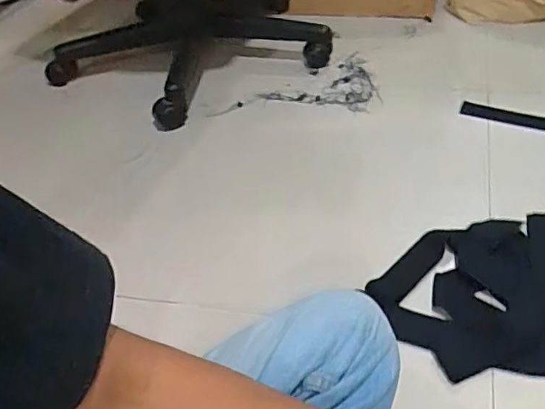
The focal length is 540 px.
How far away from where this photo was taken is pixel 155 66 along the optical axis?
125.1 centimetres

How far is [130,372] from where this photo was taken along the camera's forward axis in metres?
0.346

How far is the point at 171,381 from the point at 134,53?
40.26 inches

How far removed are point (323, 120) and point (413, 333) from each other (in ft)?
1.719

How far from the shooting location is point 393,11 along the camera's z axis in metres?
1.334

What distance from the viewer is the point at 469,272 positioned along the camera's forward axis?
68.9 centimetres

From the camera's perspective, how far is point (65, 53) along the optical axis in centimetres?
130.8

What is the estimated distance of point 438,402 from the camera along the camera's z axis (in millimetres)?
573

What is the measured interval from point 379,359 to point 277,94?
759 mm

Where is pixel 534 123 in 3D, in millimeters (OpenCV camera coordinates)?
(477, -147, 913)

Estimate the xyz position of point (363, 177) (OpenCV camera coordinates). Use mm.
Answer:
(182, -53, 1034)

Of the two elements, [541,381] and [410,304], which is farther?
[410,304]

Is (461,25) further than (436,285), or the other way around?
(461,25)

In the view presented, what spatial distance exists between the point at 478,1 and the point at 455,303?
2.833 feet

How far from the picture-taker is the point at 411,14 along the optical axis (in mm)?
1314

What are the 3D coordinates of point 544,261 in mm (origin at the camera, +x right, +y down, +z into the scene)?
(368, 78, 683)

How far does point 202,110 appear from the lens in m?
1.123

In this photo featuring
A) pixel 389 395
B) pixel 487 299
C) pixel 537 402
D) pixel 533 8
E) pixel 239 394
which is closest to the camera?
pixel 239 394

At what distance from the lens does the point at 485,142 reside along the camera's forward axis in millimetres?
922

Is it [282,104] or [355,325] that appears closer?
[355,325]

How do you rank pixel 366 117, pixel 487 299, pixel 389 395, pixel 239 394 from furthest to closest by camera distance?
pixel 366 117 > pixel 487 299 > pixel 389 395 > pixel 239 394

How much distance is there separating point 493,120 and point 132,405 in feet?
2.687

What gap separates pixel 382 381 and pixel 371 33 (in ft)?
3.295
